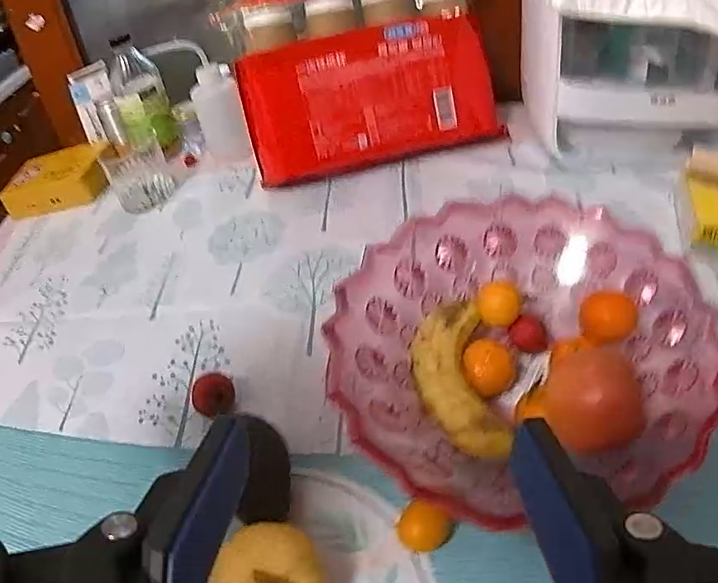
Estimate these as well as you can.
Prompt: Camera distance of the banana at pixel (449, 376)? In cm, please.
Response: 31.9 centimeters

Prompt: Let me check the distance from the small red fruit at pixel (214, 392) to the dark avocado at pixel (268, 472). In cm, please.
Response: 9.2 centimeters

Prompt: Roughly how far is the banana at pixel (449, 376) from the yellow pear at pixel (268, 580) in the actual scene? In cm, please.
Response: 16.9 centimeters

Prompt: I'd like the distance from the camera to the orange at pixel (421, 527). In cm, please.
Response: 27.3 centimeters

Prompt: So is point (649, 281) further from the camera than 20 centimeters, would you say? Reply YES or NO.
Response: YES

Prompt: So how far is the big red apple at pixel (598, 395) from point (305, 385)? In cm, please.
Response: 21.9 centimeters

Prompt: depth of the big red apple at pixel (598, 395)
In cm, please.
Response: 26.4 centimeters

